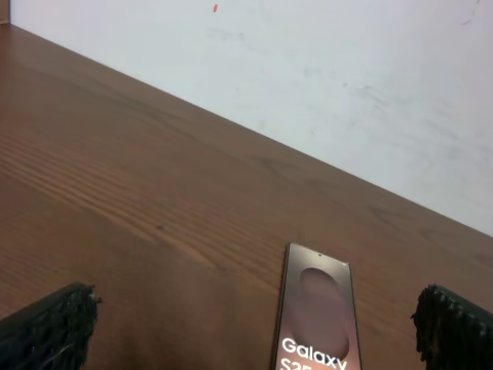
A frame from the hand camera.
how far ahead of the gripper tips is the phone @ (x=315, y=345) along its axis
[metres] Around 0.124 metres
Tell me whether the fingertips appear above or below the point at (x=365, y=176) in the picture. Below
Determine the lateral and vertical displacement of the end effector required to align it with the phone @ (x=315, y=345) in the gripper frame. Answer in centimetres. 4.8 centimetres to the right, then 17.5 centimetres down
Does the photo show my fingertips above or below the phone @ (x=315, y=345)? Above
